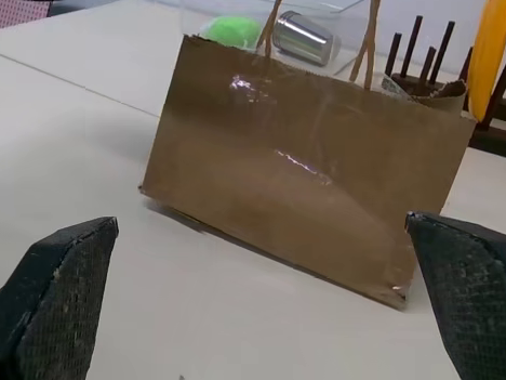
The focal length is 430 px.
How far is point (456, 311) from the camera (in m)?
0.08
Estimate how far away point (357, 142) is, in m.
0.26
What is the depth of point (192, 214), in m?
0.31
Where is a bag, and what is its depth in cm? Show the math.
Location: (310, 168)
Edge pixels: (164, 106), (441, 207)
Apparent span = √((441 - 164)² + (207 - 106)²) = 295 px
Real span ≈ 19.2 cm
Depth = focal length × real span / apparent span = 430 × 19.2 / 295 = 28.0 cm
